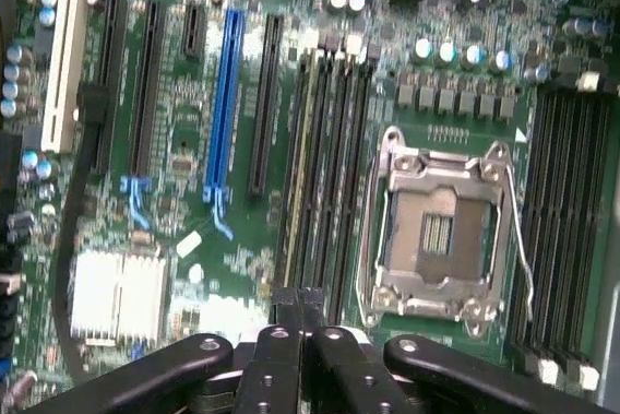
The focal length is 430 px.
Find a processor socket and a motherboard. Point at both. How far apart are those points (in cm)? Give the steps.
Processor socket: pixel (437, 211), depth ≈ 22.1 cm
Motherboard: pixel (320, 105), depth ≈ 22.1 cm
Gap across the image ≈ 8.1 cm
Depth gap = 22.1 − 22.1 = 0.0 cm
Total distance = √(gap across the image² + depth gap²) = √(8.1² + 0.0²) = 8.1 cm
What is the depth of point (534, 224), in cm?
22.2
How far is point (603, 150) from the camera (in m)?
0.222
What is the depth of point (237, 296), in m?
0.225
